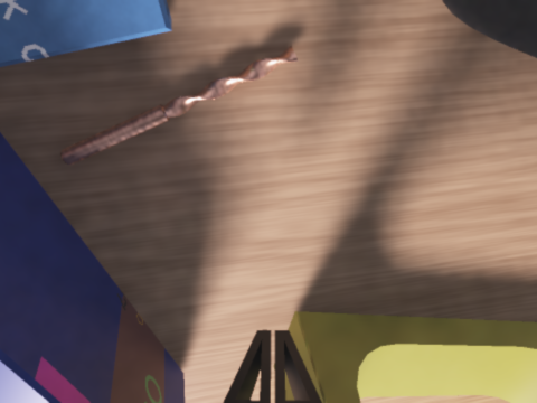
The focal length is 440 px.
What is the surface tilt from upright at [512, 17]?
1°
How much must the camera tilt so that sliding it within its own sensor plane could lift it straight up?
55°
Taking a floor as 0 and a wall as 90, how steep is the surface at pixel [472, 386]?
0°
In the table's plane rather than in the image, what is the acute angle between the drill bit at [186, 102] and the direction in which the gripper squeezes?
21°
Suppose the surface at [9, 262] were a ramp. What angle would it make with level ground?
90°
